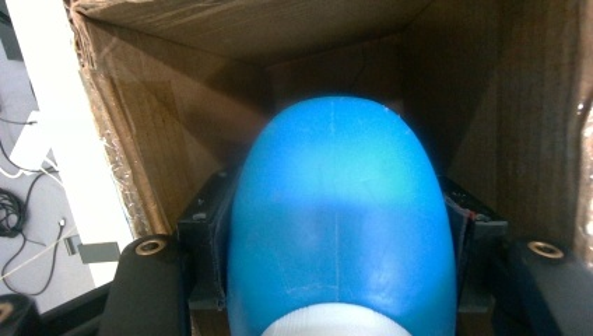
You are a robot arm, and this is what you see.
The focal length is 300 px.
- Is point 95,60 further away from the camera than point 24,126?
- No
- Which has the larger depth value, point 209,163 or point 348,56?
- Of point 209,163 and point 348,56, the one farther from the camera is point 348,56.
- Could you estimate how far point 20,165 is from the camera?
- The distance from the camera to point 20,165 is 40.9 in.
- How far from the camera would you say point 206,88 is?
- The camera's distance to point 206,88 comes out to 4.6 in.
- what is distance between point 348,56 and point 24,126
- As the crow flies, point 348,56 to point 24,126 is 48.7 in.
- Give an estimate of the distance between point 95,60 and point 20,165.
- Point 95,60 and point 20,165 are 52.4 in apart.
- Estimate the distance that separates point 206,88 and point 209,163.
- Measured in 3D, the distance from point 206,88 to point 209,163 is 1.2 in.
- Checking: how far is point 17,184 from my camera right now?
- The z-distance from the camera to point 17,184 is 41.6 in.
